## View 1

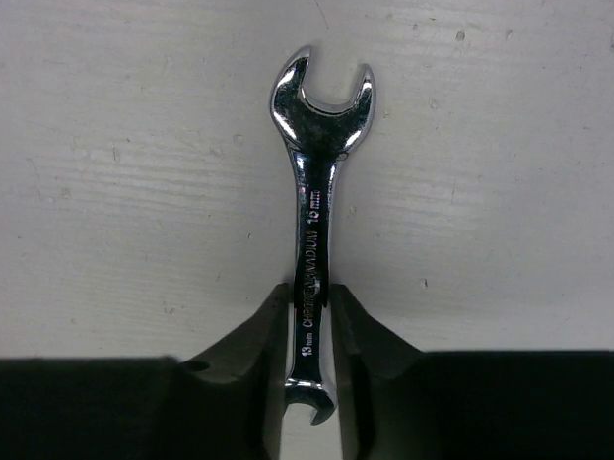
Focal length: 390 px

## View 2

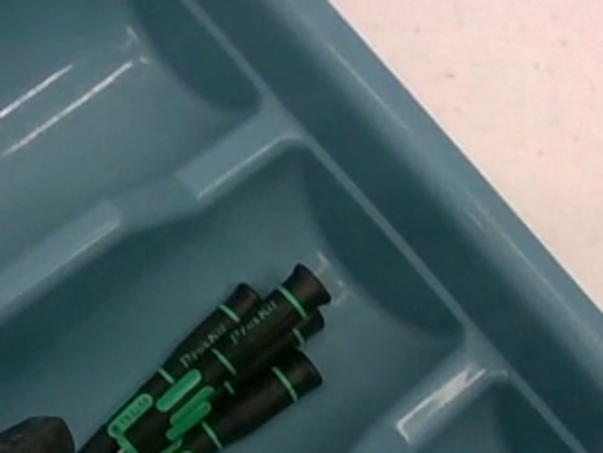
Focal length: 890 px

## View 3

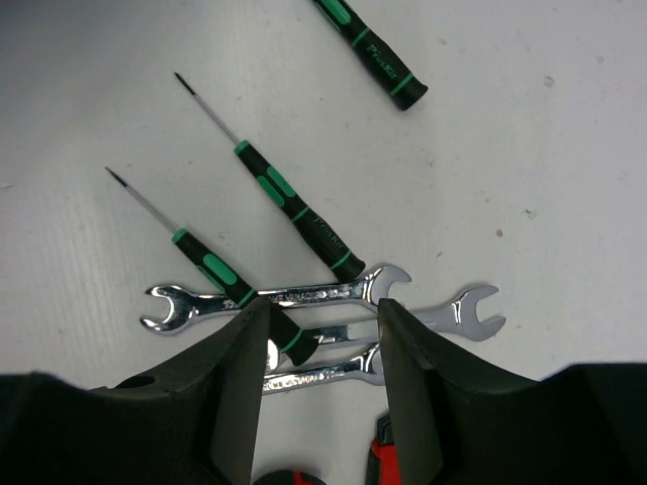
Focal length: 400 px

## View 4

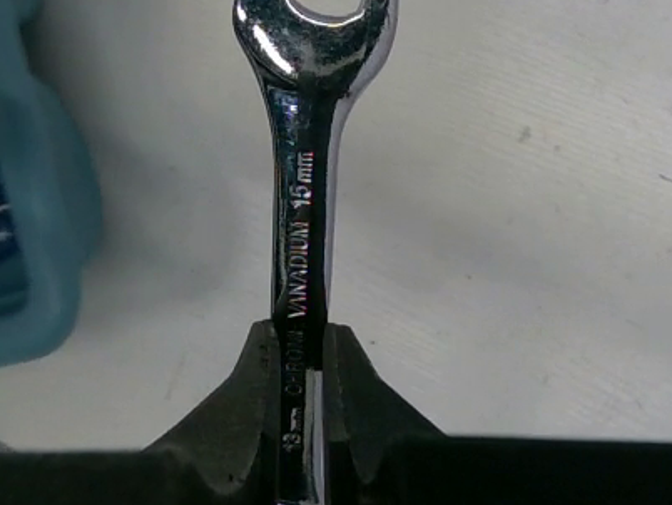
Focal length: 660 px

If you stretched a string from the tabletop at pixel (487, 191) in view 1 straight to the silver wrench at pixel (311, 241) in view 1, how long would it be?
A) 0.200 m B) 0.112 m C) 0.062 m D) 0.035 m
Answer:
C
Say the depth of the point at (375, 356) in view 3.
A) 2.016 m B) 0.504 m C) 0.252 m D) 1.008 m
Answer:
C
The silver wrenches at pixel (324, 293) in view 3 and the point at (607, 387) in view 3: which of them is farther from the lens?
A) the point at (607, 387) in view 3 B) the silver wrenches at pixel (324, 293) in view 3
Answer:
B
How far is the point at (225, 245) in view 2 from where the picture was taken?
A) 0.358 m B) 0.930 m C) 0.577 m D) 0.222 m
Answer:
A
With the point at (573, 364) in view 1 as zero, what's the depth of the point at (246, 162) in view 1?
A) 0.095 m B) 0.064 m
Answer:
A
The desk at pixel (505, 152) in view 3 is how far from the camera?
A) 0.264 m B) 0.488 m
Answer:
A
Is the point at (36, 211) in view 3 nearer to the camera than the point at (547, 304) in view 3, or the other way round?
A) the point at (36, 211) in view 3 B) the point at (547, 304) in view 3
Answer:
A
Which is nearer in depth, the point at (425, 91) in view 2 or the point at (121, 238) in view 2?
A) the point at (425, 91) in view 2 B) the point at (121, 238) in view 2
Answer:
B
